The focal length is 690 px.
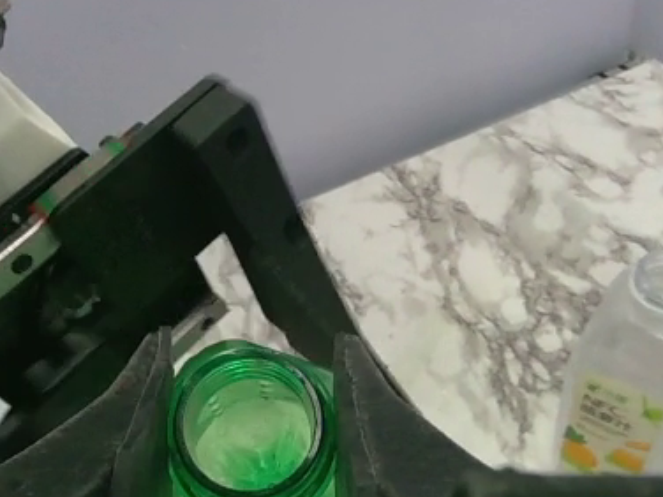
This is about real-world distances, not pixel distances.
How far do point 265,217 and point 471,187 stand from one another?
1.991 ft

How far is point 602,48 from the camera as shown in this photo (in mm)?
896

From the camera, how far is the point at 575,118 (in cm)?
82.0

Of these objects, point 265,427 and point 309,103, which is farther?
point 309,103

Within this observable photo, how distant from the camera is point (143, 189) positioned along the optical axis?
18.4 centimetres

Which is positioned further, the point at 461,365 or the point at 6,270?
the point at 461,365

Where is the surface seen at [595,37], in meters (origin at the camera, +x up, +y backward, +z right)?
(0.262, -0.880, 0.327)

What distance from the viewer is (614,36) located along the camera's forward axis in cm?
89.2

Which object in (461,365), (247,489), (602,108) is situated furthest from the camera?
(602,108)

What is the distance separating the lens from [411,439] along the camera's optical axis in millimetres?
88

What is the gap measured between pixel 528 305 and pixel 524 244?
78 mm

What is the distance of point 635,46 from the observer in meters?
0.904

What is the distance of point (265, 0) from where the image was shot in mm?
671

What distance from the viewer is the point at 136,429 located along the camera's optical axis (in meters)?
0.095

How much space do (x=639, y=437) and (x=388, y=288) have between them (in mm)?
307

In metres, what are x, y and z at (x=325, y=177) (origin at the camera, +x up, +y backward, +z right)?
(0.086, -0.839, -0.009)

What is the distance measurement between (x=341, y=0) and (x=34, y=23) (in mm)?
297
